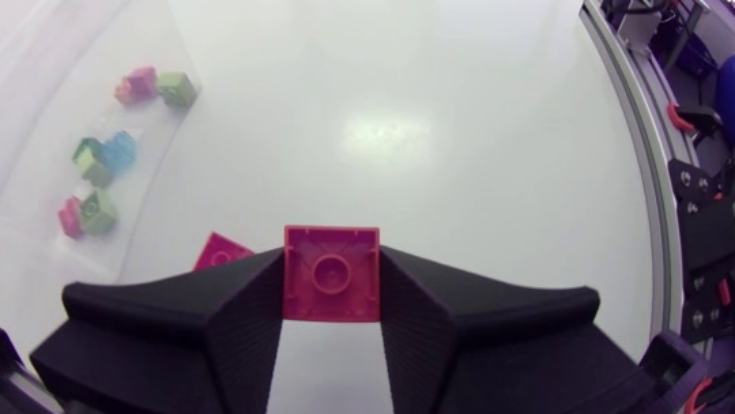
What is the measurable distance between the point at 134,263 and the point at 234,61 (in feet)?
0.764

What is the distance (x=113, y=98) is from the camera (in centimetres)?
15.9

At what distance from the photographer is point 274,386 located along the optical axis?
171mm

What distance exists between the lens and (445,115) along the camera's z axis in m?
0.245

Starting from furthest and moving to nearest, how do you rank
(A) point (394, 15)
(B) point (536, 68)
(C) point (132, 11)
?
1. (A) point (394, 15)
2. (B) point (536, 68)
3. (C) point (132, 11)

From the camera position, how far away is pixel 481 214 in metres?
0.211

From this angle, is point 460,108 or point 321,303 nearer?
point 321,303

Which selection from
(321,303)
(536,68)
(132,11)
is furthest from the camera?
(536,68)

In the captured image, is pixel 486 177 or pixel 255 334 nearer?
pixel 255 334

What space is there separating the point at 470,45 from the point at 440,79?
68 mm

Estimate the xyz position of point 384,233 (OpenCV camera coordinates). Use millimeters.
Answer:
(12, 18, 209)

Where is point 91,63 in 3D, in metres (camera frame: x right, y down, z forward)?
(-0.181, -0.091, 0.126)

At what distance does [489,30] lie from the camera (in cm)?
29.0

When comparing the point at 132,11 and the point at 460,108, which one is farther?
the point at 460,108

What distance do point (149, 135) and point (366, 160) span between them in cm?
19.2

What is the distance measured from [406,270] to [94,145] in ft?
0.724

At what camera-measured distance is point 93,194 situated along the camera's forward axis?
0.521 feet

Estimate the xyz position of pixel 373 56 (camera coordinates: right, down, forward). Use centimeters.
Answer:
(0.9, -14.6, 27.6)

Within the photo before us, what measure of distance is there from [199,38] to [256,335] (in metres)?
0.399

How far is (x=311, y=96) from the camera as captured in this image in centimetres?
25.9

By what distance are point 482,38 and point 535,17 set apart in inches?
4.58

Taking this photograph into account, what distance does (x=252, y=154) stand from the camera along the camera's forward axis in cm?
23.8

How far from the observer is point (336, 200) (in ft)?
0.720
